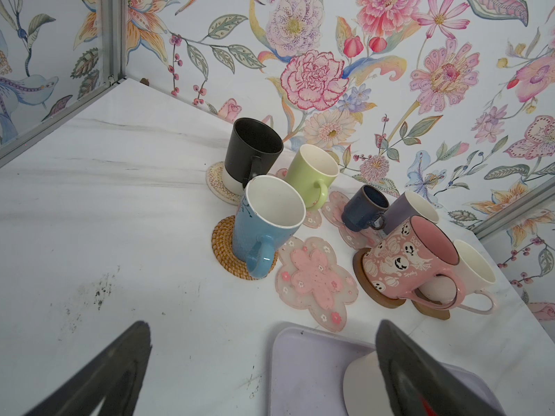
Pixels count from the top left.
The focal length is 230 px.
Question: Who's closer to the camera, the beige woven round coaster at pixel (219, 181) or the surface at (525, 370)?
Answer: beige woven round coaster at pixel (219, 181)

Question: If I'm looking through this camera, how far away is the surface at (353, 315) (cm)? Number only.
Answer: 37.8

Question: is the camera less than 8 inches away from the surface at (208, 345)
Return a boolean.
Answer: False

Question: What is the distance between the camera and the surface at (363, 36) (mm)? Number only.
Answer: 514

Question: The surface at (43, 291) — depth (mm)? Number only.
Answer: 218

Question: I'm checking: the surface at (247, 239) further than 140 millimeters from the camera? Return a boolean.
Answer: True

